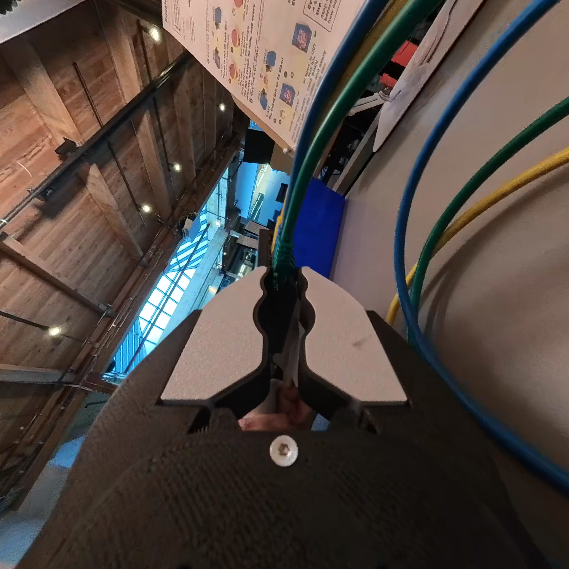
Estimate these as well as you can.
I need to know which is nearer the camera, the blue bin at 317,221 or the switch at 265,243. The switch.
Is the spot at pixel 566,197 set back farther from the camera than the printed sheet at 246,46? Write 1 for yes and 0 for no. 0
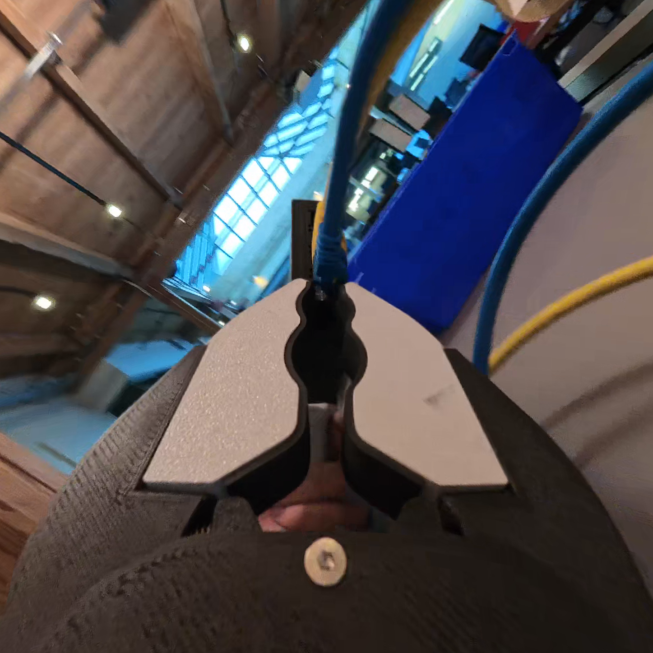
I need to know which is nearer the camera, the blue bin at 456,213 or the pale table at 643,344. The pale table.
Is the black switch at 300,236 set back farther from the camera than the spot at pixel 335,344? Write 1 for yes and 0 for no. 1
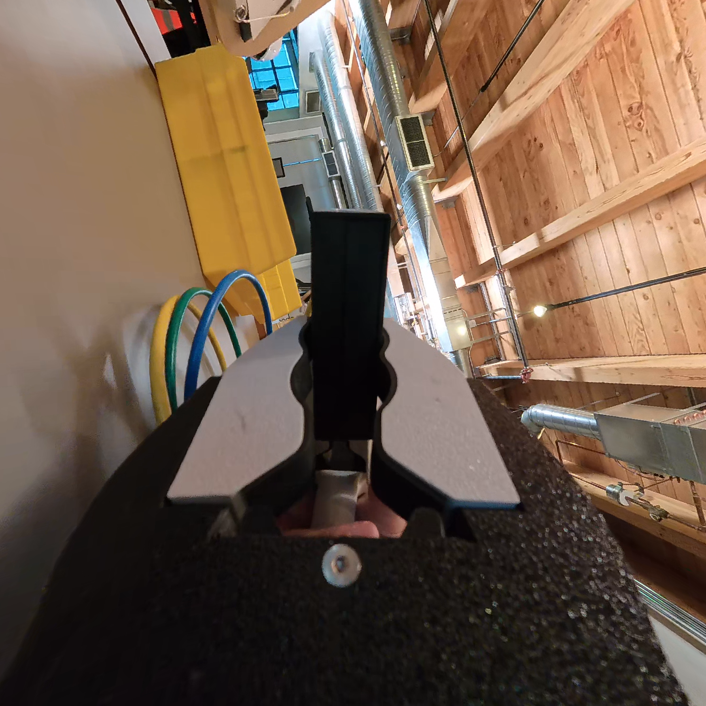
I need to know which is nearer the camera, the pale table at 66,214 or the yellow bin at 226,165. The pale table.
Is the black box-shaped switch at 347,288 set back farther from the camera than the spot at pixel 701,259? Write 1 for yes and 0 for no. 0
